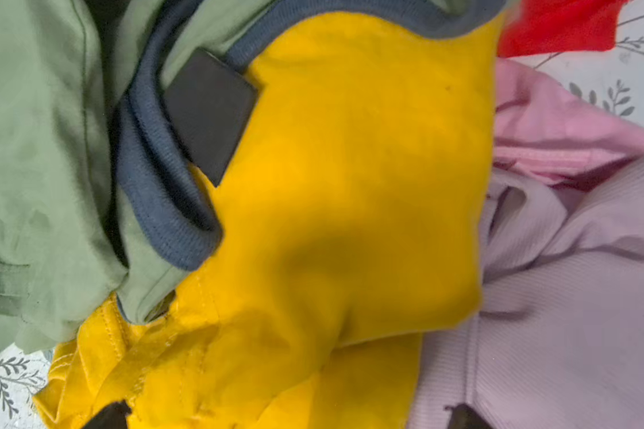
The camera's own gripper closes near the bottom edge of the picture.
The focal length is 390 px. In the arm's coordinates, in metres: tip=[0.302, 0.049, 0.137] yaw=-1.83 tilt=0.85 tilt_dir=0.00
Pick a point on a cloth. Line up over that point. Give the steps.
Cloth: pixel (569, 10)
Where the gripper would land: (327, 398)
Gap right in the picture: about 0.138 m
Gap up in the picture: about 0.183 m
Picture right, in the arm's axes = (cos(yaw), sin(yaw)) = (cos(-1.83), sin(-1.83)) = (-0.256, -0.967)
Picture up, in the arm's axes = (-sin(yaw), cos(yaw)) = (0.967, -0.256)
Move = gap right * picture right + gap up * picture up = 0.138 * (-0.256, -0.967) + 0.183 * (0.967, -0.256) = (0.142, -0.180) m
Goal = tip + move = (0.302, 0.049) + (0.142, -0.180) = (0.444, -0.131) m
Length of the move = sqrt(0.142^2 + (-0.180)^2) = 0.229 m
Lined up already (within 0.02 m)? 0.229 >= 0.02, so no
